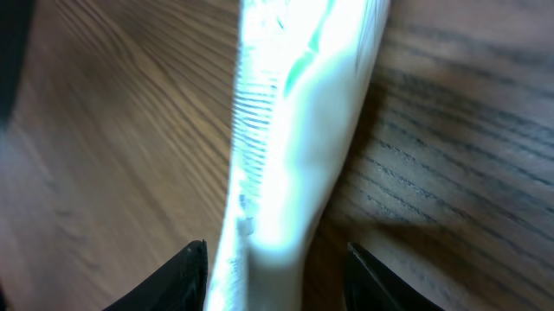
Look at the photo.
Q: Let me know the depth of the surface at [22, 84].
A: roughly 28.9 centimetres
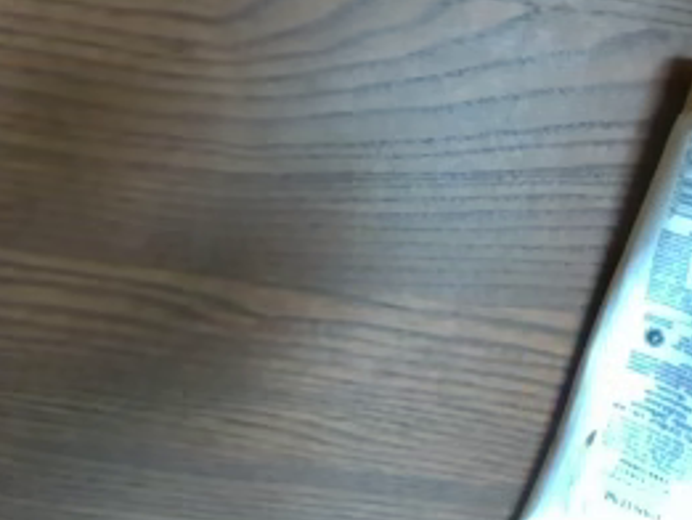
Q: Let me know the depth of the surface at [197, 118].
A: roughly 32.7 centimetres
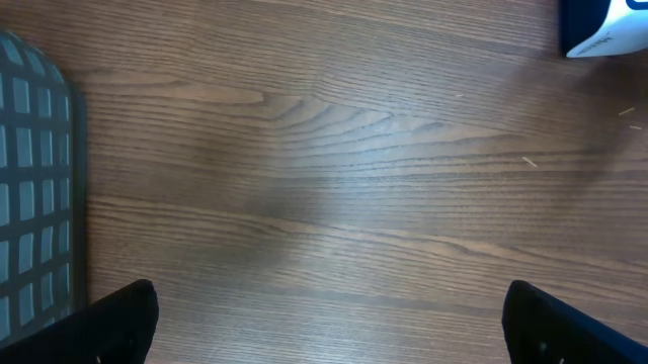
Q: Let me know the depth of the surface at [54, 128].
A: roughly 26.0 centimetres
